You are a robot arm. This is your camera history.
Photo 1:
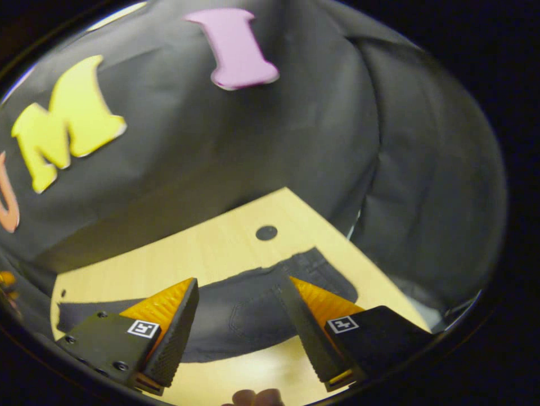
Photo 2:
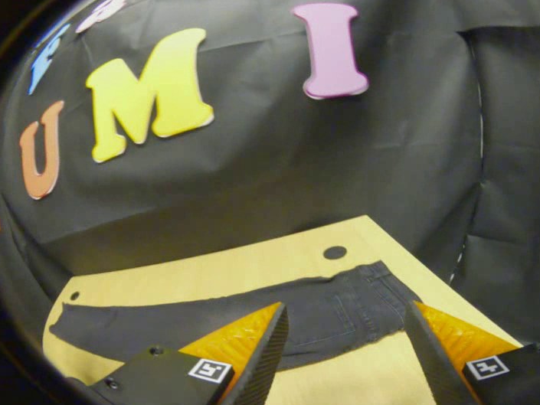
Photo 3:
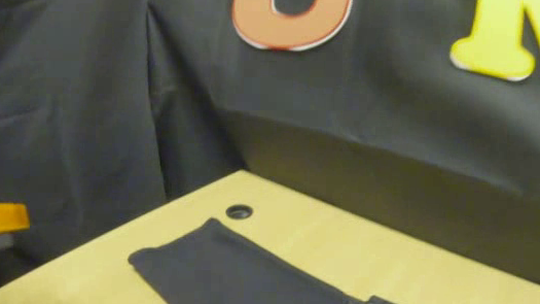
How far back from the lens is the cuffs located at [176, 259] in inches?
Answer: 20.3 inches from the camera.
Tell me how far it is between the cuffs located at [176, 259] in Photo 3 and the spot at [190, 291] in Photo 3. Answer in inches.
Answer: 3.5 inches
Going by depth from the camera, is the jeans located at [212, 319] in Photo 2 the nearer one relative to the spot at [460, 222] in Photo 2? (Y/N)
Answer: Y
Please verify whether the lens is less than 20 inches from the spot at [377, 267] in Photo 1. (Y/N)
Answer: N
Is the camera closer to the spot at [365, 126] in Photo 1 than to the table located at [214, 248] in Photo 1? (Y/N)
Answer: N
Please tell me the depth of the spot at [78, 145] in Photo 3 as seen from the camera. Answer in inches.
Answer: The depth is 32.2 inches.
